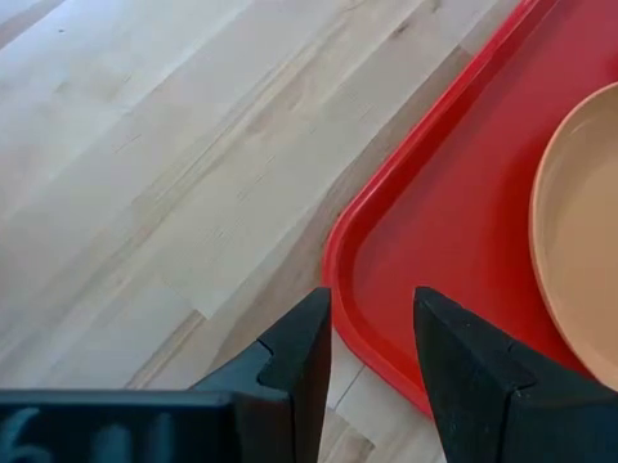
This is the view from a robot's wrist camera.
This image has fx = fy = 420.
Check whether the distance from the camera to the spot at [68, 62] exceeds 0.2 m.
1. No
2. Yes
2
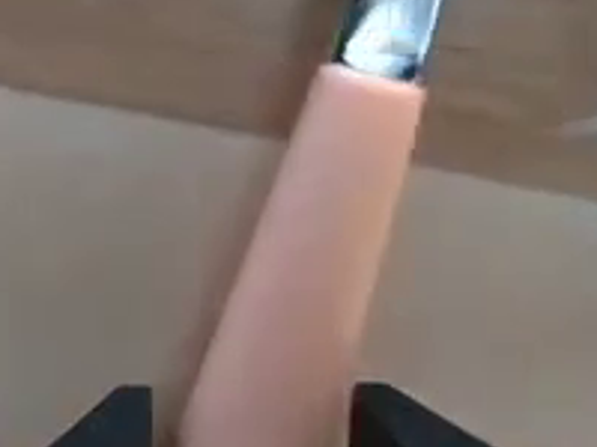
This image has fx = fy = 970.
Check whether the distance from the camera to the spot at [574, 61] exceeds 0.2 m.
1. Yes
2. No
2
